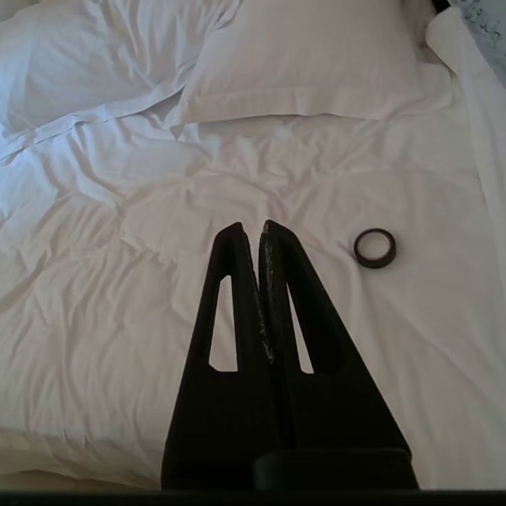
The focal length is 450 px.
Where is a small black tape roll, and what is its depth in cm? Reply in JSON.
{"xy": [371, 262], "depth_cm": 60.5}
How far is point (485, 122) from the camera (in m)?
0.631
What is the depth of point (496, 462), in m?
0.441
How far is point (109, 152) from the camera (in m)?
0.971
